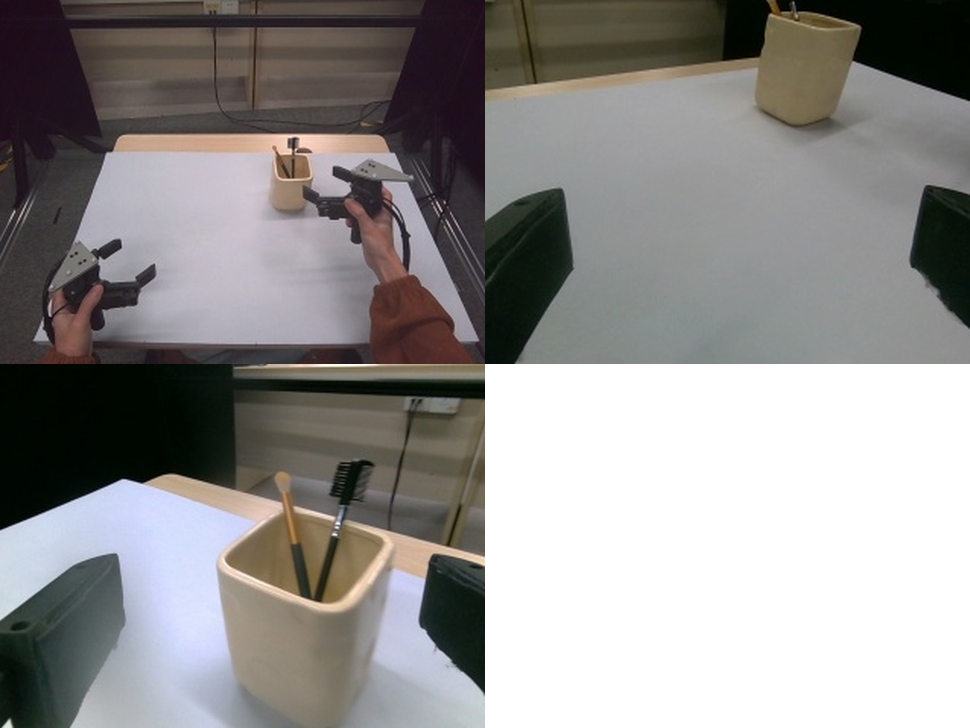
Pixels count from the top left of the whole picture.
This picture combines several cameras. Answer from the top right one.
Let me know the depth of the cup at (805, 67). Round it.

37 cm

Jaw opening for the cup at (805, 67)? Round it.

10 cm

